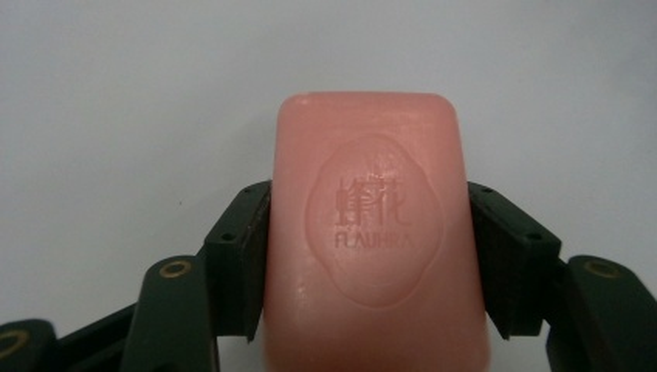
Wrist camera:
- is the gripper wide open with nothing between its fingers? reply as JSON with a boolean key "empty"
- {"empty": false}
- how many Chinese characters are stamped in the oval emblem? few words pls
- two characters
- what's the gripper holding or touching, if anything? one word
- soap
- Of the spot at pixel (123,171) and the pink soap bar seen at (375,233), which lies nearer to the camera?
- The pink soap bar seen at (375,233)
